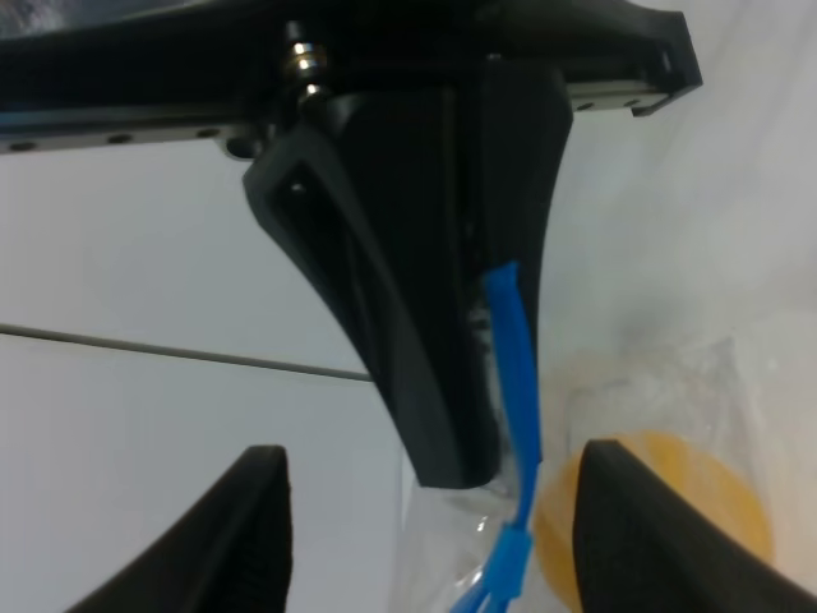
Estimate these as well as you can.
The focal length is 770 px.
| the strip seen at (x=513, y=370) horizontal offset from tool tip (cm; positive means right) | +1 |
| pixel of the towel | not in view |
